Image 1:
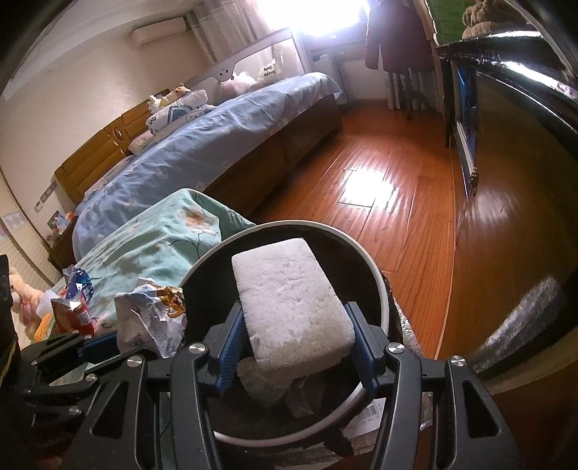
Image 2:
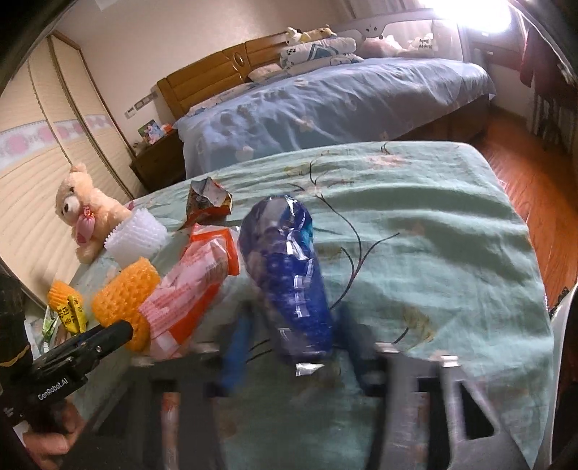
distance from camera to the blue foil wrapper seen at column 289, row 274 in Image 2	0.106 meters
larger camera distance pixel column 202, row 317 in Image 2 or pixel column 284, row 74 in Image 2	pixel column 284, row 74 in Image 2
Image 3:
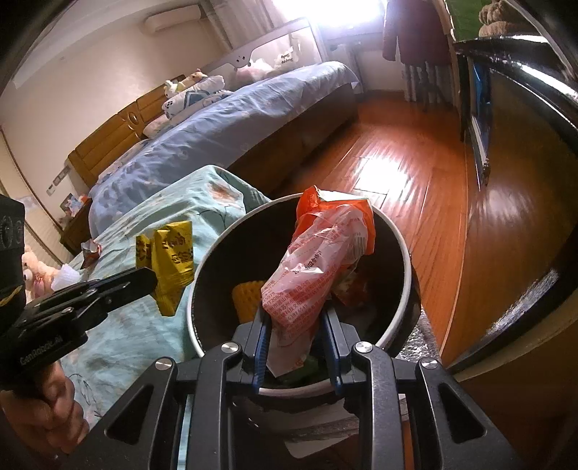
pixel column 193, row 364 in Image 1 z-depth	0.066 meters
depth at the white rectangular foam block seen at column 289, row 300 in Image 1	0.106 meters
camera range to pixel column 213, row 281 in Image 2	0.154 meters
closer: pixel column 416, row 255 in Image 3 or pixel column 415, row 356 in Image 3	pixel column 415, row 356 in Image 3
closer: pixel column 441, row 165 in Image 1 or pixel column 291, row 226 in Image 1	pixel column 291, row 226 in Image 1
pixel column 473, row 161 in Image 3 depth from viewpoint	0.494 meters
